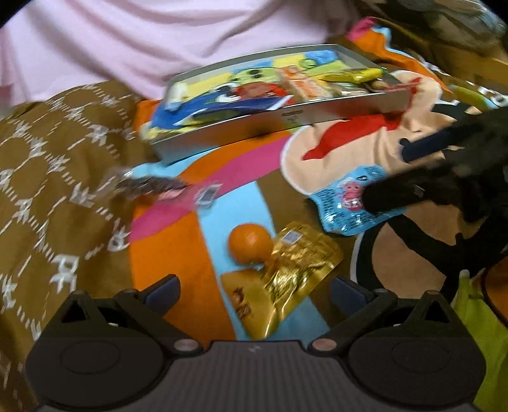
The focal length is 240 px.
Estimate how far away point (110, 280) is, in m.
0.165
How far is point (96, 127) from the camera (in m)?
0.247
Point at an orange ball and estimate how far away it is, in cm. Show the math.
Position in the image: (249, 242)
Endpoints: (228, 246), (272, 241)
Size in the image = √((272 − 228)² + (246 − 241)²) = 44 px
Real size ≈ 3.4 cm
Depth = focal length × real size ÷ size in the image = 240 × 3.4 ÷ 44 = 18.5 cm
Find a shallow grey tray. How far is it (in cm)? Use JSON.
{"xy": [171, 149], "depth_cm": 26.3}
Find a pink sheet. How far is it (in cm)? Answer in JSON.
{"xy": [106, 52], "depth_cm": 30.8}
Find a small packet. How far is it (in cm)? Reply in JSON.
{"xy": [343, 215], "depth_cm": 20.5}
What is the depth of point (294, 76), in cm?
29.2
